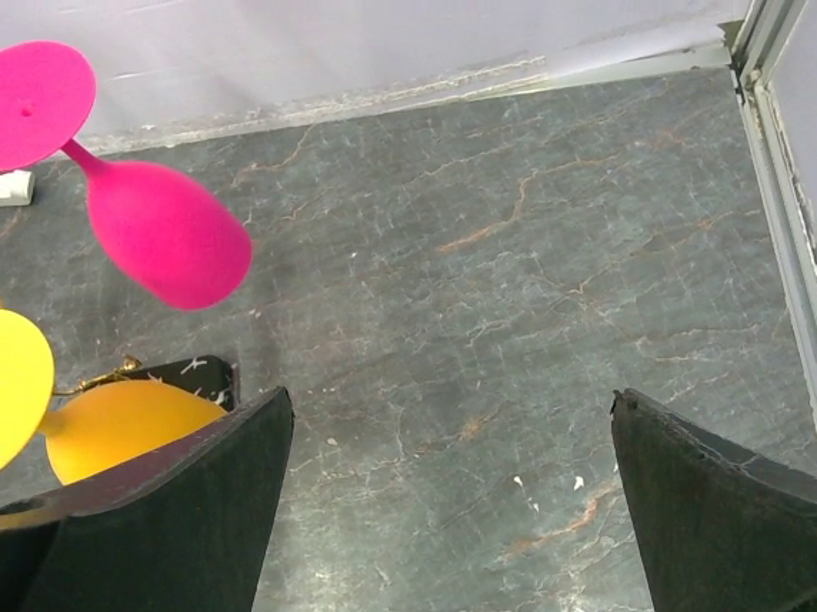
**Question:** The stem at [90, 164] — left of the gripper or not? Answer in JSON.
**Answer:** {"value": true}

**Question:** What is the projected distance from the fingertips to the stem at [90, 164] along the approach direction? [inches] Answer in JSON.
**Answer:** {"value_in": 7}

